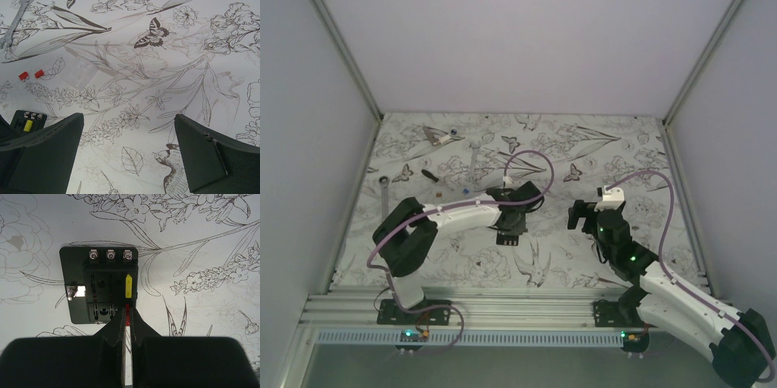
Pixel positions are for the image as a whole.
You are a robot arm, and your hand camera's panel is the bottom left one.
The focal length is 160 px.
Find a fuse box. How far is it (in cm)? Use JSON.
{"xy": [101, 288], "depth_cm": 14.2}
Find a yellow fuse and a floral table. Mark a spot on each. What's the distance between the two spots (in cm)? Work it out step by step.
Yellow fuse: pixel (128, 286), depth ≈ 13.7 cm
Floral table: pixel (195, 242), depth ≈ 15.1 cm
Gap across the image ≈ 7.6 cm
Depth gap = 15.1 - 13.7 = 1.4 cm
Total distance = sqrt(gap across the image^2 + depth gap^2) = sqrt(7.6^2 + 1.4^2) = 7.7 cm
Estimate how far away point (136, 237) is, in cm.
14.4
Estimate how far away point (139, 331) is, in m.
0.088
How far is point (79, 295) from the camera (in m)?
0.159
